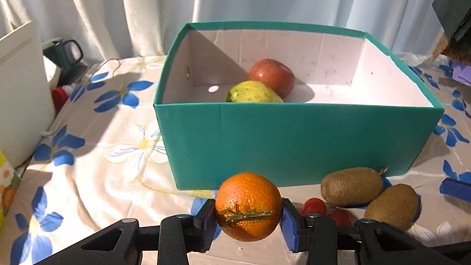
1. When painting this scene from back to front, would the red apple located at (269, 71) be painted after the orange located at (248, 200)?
No.
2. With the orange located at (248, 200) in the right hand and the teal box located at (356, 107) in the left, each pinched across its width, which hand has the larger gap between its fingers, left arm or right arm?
Left arm.
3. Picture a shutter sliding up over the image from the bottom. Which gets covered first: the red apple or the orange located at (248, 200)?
The orange.
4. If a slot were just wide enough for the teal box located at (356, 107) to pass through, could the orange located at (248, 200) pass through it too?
Yes.
